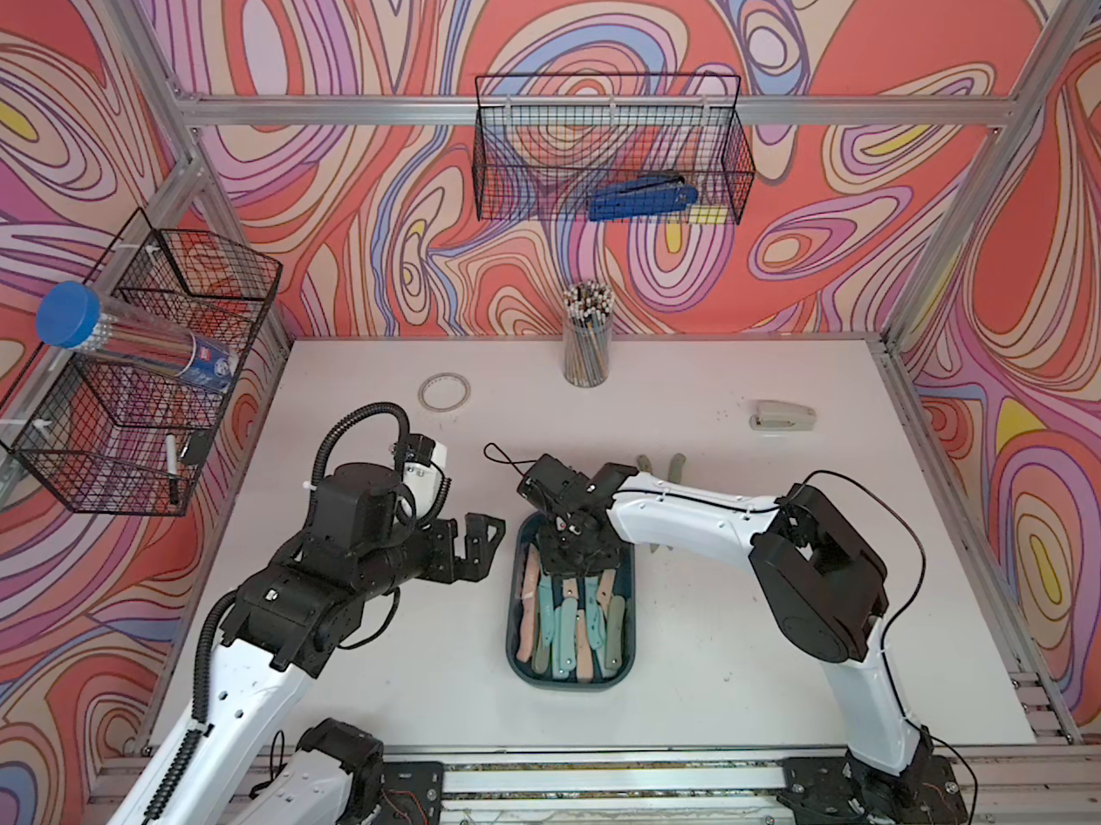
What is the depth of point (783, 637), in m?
0.565
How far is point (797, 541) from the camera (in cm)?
58.1
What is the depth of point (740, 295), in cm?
120.5
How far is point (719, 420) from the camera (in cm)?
111.2
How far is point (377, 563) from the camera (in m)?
0.575
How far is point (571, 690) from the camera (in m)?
0.823
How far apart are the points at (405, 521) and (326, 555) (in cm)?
12.7
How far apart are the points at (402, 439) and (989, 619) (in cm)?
85.7
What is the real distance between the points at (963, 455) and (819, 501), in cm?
69.2
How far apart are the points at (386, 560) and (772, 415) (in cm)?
72.7
